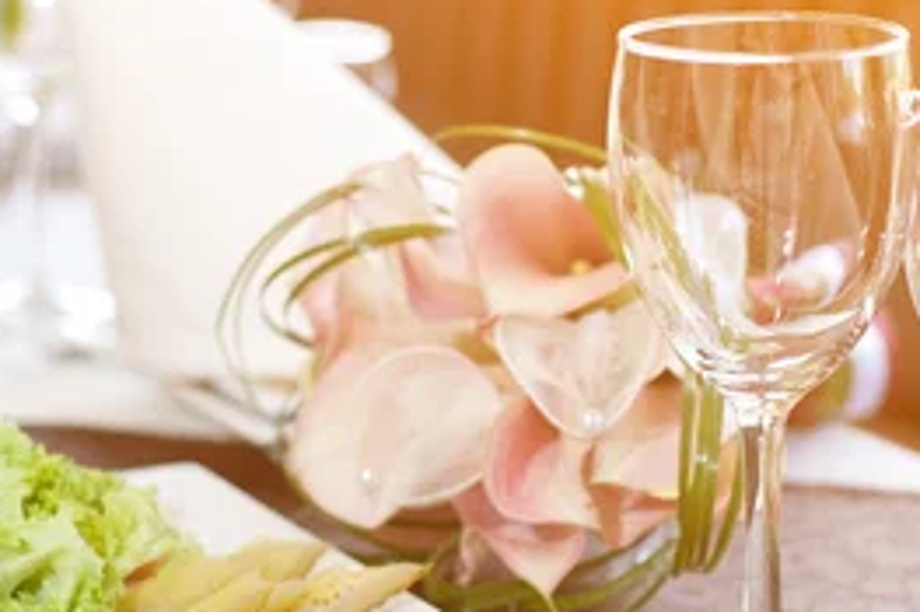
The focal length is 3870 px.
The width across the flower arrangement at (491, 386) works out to 0.146 m.
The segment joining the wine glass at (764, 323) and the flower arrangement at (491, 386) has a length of 0.143 m.
